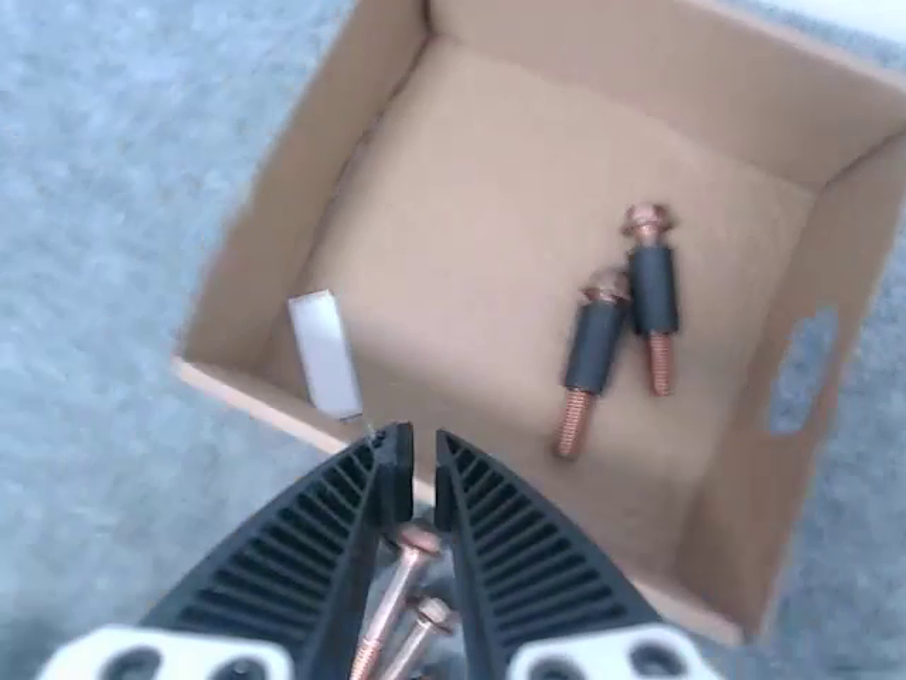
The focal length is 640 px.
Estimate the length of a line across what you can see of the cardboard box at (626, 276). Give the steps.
True span ~ 19.6 cm
Edge pixels: (290, 123), (840, 374)
Span in pixels = sqrt((840 - 290)**2 + (374 - 123)**2) = 605 px
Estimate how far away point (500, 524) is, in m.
0.10
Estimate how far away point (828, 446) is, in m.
0.25
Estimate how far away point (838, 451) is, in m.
0.25
